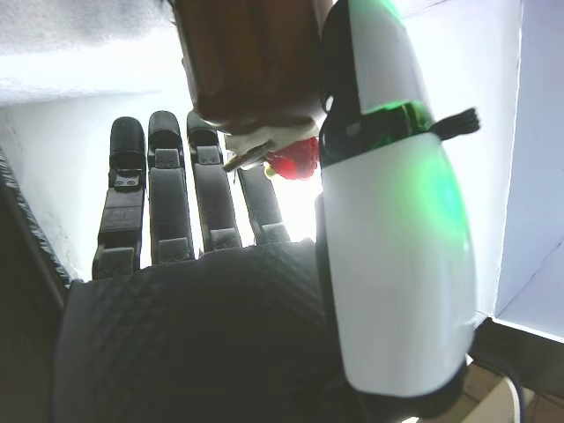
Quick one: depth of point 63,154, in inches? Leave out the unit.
9.7
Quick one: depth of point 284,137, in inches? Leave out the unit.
3.4
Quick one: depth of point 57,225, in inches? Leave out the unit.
10.2
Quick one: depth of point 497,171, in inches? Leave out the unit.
5.3
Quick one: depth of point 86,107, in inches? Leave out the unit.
9.4
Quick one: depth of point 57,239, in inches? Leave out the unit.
10.4
